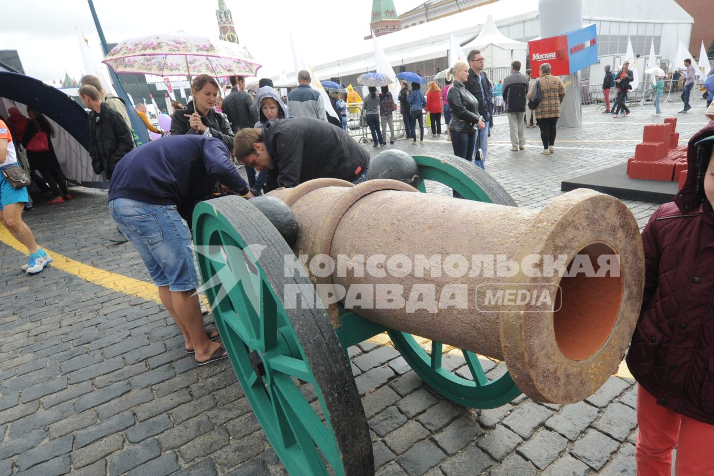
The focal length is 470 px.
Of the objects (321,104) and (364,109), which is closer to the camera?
(321,104)

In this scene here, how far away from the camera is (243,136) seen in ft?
11.2

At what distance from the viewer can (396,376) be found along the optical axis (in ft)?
10.1

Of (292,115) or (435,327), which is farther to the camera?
(292,115)

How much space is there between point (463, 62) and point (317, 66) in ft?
90.8

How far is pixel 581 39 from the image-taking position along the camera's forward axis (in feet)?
43.5

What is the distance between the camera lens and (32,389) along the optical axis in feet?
11.5

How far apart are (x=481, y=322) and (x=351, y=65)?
31314mm

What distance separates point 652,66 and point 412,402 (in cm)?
2950

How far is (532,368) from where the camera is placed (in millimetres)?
1092

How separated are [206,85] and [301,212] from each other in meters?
3.09

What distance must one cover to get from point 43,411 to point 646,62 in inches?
1305

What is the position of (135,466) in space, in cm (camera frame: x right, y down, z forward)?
(-118, 123, 257)

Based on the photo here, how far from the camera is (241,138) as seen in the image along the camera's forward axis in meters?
3.40

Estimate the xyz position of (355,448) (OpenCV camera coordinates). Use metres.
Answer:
(0.00, 0.71, 1.55)

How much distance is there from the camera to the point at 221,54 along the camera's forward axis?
27.7 ft

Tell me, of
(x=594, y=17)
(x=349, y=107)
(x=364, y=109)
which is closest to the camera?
(x=364, y=109)

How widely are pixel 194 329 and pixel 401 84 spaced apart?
1314 centimetres

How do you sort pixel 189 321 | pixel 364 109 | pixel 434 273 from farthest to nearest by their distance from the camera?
pixel 364 109 → pixel 189 321 → pixel 434 273

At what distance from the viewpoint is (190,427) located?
2.83 m

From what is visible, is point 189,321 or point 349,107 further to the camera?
point 349,107

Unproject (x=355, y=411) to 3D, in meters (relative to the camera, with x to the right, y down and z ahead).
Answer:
(0.00, 0.59, 1.56)

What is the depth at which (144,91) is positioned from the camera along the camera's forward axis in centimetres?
3222
